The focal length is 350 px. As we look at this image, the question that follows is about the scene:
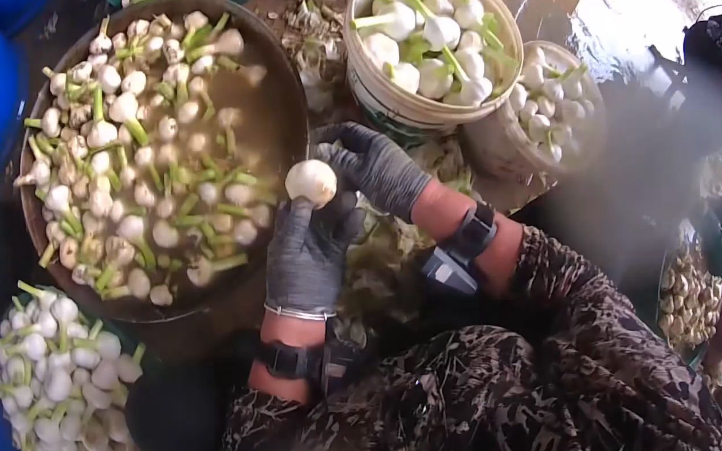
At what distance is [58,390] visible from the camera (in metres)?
0.390

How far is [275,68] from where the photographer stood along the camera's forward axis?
0.551 metres

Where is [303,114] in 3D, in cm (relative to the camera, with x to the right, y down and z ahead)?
(-9.0, -17.8, 54.2)

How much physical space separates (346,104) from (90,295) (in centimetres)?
66.0

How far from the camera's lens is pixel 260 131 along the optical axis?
590mm

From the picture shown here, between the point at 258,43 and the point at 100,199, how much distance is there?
15.77 inches

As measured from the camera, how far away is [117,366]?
0.502 meters

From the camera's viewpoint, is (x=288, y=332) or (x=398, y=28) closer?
(x=288, y=332)

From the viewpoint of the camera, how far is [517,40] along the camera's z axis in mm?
483

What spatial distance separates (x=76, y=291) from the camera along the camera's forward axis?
0.513 meters

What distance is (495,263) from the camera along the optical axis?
0.332m

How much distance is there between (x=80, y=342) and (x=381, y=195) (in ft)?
1.875

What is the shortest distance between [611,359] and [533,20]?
0.974 metres

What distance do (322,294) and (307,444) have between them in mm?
153

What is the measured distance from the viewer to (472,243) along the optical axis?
0.333m

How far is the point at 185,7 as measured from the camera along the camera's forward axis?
529mm

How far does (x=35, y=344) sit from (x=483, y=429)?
71.9 centimetres

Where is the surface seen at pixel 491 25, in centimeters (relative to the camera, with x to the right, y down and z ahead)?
(21.8, -31.4, 47.1)

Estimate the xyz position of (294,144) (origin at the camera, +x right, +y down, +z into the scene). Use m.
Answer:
(-0.105, -0.129, 0.547)
